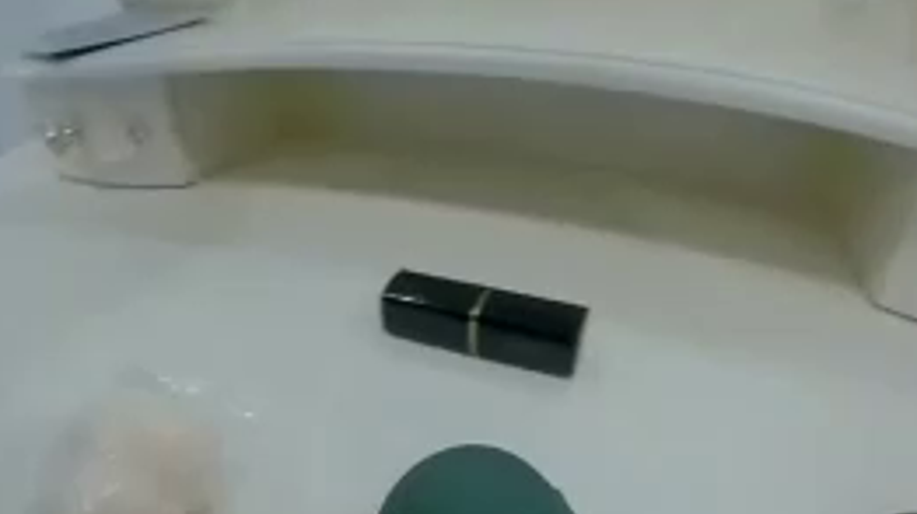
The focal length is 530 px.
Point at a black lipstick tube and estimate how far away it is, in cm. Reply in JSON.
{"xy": [484, 319], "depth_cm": 18.0}
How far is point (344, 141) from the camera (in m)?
0.367
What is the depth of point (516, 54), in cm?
20.2
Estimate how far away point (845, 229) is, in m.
0.250
